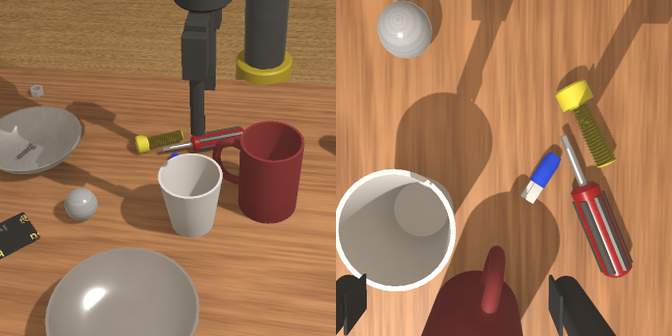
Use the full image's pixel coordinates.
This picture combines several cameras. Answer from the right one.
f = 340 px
Calculate the tool-frame translation, excluding approach, that aligns the gripper with the bolt.
Jog 0.094 m right and 0.069 m up.
Camera-to-mug at pixel 467,299 range?
Roughly 0.223 m from the viewpoint.
Move the end effector until it points at the screwdriver — how far in each direction, sideways and vertical?
The move is 0.096 m right and 0.004 m up.
Does the hand have to go higher or lower in its camera image to point at the mug at pixel 467,299?
Head down to aim at the mug at pixel 467,299.
offset fingertips→the ball, gripper frame, all three axes
You'd move 0.044 m left, 0.141 m up and 0.105 m forward.
What lateral offset separates the plug from the gripper's fingertips?
Estimate: 0.056 m right.
Compute the lateral displacement of the cup at pixel 395,229 from the center of the fingertips.
Probably 0.059 m left.
